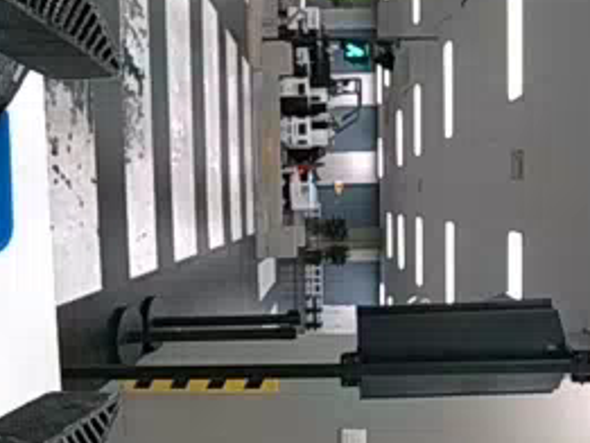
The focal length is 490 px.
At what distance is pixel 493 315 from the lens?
1.67 metres

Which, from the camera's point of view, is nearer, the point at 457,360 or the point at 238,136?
the point at 457,360

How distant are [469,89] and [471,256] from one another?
1854 mm

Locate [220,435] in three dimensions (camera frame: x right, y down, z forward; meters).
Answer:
(-0.360, 1.037, 2.346)

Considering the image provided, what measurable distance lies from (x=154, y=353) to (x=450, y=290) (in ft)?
15.21

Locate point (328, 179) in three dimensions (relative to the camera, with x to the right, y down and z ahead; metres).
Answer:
(0.887, -1.079, 12.743)

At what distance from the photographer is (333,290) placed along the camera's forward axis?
12.70 metres

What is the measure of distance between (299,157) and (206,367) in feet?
26.41

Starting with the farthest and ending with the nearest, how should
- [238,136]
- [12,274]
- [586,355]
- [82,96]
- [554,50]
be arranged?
[238,136] → [554,50] → [82,96] → [586,355] → [12,274]

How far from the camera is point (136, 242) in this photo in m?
2.68

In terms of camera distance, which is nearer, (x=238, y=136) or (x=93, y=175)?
(x=93, y=175)

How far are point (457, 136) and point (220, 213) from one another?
3084 millimetres

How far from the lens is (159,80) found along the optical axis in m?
3.13

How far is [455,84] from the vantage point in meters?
5.91

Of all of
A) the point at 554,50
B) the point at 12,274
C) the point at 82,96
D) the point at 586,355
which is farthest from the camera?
the point at 554,50

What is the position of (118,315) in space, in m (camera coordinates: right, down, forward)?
(-0.859, 0.460, 2.398)

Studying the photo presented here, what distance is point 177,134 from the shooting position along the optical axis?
3429mm

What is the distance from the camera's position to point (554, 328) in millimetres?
1618

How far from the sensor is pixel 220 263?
4.52 m

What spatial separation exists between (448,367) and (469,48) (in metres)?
4.69

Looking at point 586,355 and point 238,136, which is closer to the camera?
point 586,355

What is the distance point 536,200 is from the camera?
371.9cm

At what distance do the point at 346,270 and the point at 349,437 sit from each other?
10.45 m
